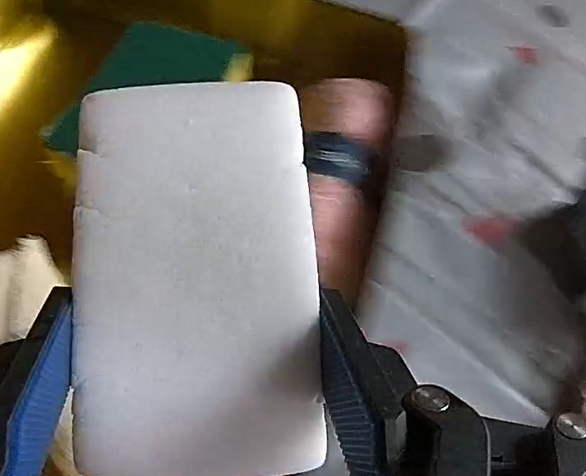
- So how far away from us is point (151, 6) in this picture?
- 29.8 centimeters
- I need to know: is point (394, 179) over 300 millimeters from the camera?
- no
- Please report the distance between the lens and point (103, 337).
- 10.3 centimeters
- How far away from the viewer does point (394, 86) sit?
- 25.1 centimeters
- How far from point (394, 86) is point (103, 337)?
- 20.2 centimeters
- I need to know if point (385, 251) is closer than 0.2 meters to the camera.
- no
